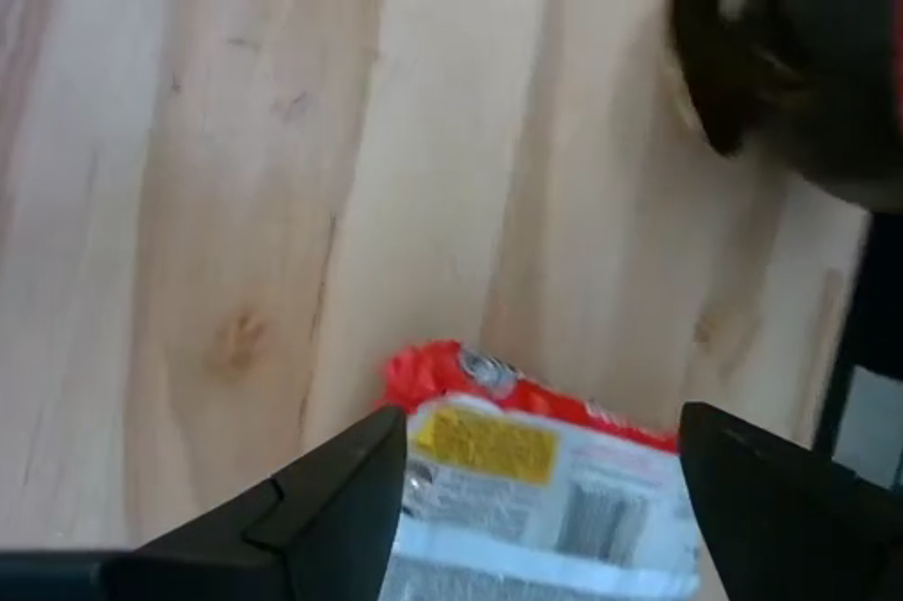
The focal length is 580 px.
> Determine the lateral and vertical displacement of the end effector required to align it with the packet located at <532, 518> in the gripper frame. Give it in centimeters.
left by 0.1 and down by 3.7
> Estimate how much forward motion is left before the fingertips draw level with the packet located at <532, 518>. Give it in centimeters.
2.0
